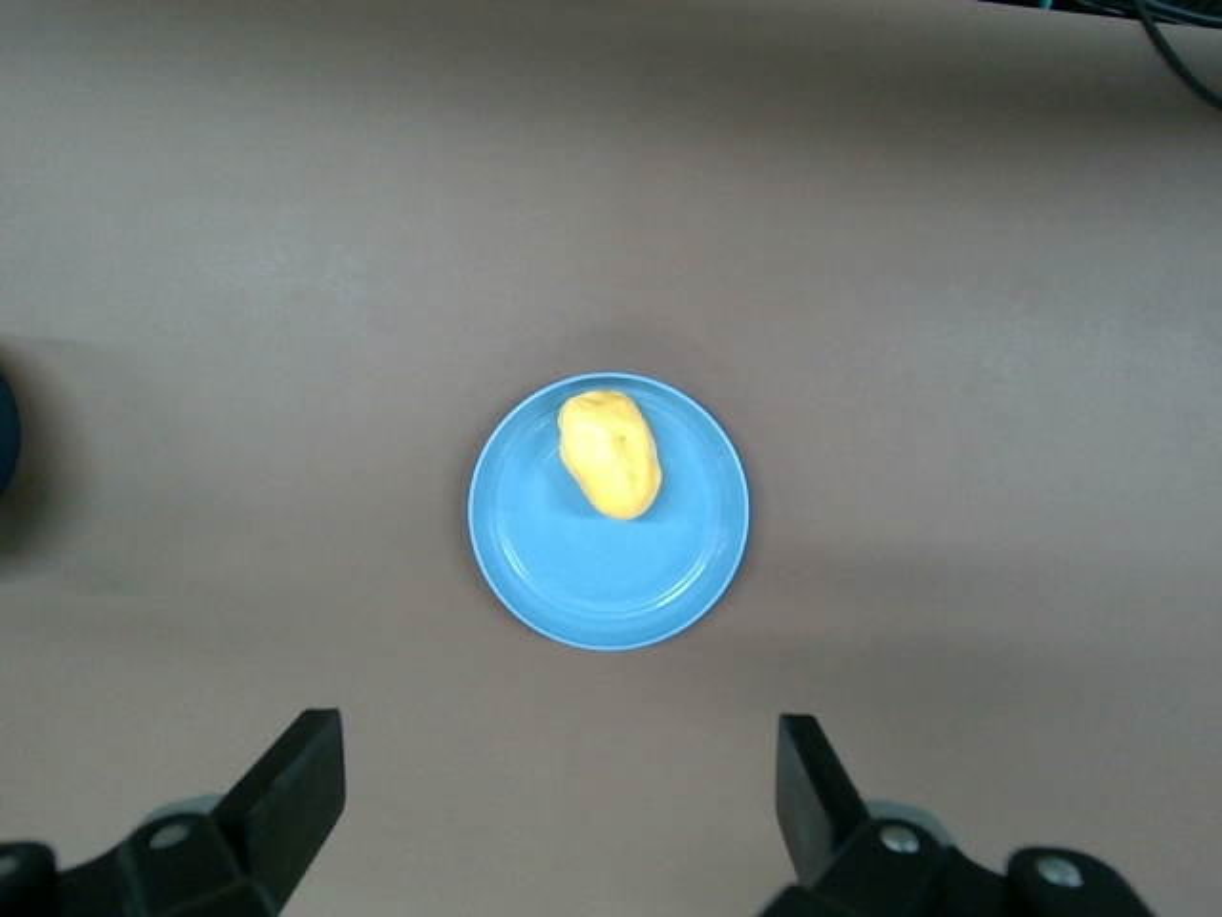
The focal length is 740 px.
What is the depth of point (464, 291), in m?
0.54
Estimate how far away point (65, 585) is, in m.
0.56
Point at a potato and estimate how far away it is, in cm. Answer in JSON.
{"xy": [608, 449], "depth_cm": 48.7}
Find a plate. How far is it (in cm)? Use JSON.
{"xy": [596, 581], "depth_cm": 54.3}
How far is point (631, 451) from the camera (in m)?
0.49
